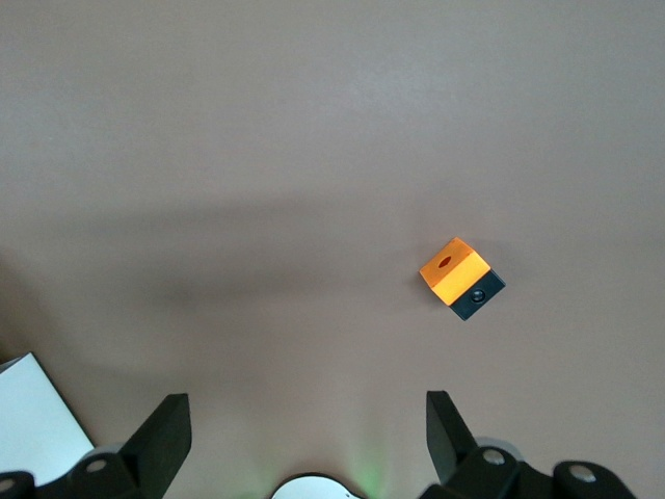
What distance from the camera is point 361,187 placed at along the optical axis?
54.0cm

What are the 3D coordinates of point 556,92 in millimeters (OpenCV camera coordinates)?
(282, -203, 508)

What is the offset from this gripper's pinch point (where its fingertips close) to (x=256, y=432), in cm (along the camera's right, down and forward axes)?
(-11.8, 23.6, 48.7)

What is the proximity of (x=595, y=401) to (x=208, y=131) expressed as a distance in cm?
71.8

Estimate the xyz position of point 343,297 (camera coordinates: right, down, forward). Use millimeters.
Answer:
(12, 68, 585)

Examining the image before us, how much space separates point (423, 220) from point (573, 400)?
1.296 ft

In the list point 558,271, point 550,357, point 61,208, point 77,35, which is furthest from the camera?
point 550,357

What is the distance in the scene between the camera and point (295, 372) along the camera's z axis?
0.62 m

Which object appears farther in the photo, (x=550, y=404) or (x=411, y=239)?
(x=550, y=404)

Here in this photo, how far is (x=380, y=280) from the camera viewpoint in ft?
1.90

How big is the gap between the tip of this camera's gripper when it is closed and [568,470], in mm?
95

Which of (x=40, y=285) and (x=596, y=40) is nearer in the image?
(x=596, y=40)

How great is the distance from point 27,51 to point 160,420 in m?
0.56

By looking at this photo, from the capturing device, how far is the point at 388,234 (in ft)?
1.83

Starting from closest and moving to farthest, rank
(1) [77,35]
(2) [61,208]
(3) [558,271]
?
(1) [77,35] → (2) [61,208] → (3) [558,271]

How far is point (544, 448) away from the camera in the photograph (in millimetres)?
668

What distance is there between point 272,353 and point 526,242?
0.40m

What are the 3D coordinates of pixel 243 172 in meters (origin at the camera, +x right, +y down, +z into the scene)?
(-0.121, -0.104, 0.531)

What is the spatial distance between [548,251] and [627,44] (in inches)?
10.76

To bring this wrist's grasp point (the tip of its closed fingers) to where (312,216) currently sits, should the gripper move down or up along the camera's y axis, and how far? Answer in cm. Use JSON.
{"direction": "up", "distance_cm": 10.7}

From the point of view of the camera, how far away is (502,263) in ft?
1.88

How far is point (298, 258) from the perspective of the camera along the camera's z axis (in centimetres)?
56.7

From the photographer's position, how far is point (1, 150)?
517 millimetres

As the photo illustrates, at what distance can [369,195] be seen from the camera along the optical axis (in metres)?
0.54

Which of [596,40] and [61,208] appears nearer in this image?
[596,40]

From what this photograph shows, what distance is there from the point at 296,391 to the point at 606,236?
0.51 metres

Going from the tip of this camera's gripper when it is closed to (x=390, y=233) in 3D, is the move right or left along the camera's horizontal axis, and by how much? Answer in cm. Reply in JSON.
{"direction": "right", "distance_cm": 8.7}
